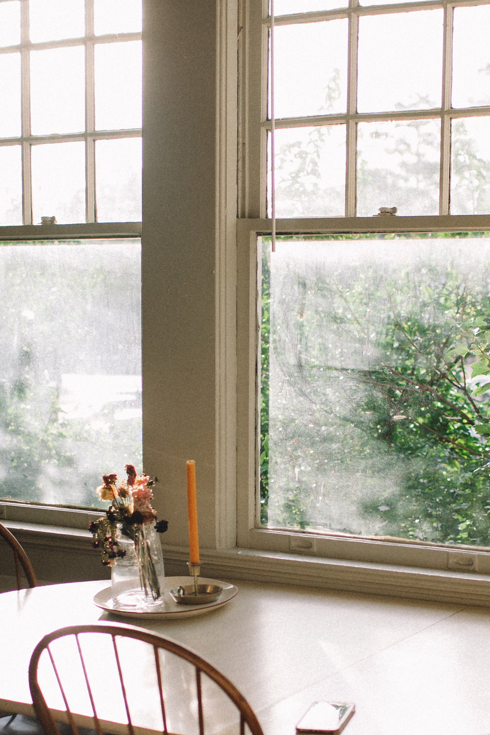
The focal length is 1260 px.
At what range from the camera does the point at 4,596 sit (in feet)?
10.4

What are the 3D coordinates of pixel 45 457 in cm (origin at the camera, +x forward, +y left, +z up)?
(388, 61, -28)

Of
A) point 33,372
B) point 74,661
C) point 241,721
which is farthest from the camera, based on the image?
point 33,372

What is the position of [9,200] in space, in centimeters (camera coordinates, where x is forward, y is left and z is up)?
(396, 72, 51)

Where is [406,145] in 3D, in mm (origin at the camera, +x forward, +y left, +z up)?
(3225, -410, 558)

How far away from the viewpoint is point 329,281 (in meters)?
3.35

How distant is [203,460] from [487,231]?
990 mm

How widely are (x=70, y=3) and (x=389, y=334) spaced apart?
1.42m

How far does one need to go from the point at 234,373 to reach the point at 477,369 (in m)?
0.70

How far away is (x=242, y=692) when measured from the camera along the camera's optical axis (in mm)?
2302

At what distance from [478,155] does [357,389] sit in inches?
26.2

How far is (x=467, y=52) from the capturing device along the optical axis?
3.14m

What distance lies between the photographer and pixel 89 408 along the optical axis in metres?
3.78

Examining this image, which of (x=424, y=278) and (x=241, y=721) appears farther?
(x=424, y=278)

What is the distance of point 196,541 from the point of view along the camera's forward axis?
3.08m

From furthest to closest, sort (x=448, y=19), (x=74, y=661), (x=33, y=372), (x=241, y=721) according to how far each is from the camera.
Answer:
(x=33, y=372) > (x=448, y=19) > (x=74, y=661) > (x=241, y=721)

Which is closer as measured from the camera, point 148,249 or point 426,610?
point 426,610

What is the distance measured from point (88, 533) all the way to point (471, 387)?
1245 millimetres

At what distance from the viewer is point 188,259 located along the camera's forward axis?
349 centimetres

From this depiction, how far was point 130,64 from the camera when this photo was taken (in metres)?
3.67

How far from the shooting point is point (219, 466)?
11.3 feet

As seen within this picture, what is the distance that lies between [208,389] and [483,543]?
861 mm

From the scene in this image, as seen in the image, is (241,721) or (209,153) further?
(209,153)
